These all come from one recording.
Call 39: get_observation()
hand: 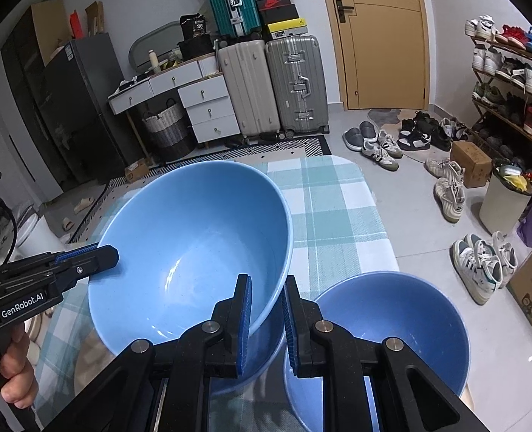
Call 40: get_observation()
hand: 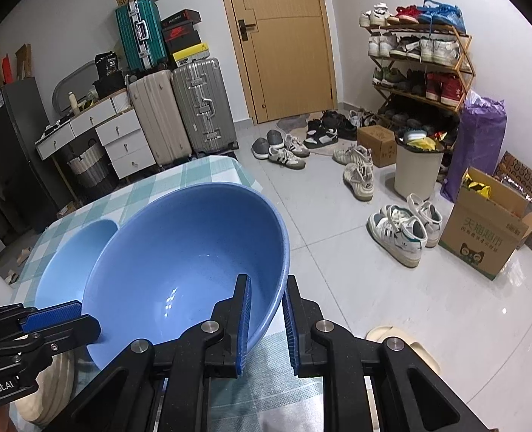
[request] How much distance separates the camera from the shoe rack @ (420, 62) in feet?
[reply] 2.8 ft
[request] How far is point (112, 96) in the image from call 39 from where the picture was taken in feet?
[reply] 5.1 ft
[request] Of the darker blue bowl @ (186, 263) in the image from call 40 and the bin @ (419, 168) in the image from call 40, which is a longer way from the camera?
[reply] The bin
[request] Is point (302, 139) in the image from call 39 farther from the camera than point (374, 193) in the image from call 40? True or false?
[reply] True
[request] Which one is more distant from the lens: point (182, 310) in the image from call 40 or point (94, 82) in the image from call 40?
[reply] Point (94, 82) in the image from call 40
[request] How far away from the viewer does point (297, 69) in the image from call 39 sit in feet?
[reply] 4.6 ft
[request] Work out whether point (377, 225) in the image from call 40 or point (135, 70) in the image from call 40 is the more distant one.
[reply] Point (135, 70) in the image from call 40
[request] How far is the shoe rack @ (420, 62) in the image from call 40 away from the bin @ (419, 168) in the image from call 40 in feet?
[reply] 2.1 ft
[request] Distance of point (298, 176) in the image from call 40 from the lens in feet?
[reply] 4.6 ft
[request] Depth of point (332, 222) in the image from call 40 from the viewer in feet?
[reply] 3.4 ft
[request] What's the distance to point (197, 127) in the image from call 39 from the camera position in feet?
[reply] 6.0 ft
